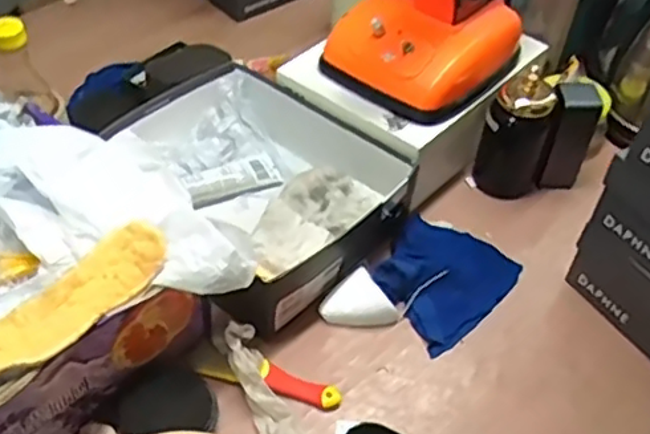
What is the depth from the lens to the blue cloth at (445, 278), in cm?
86.3
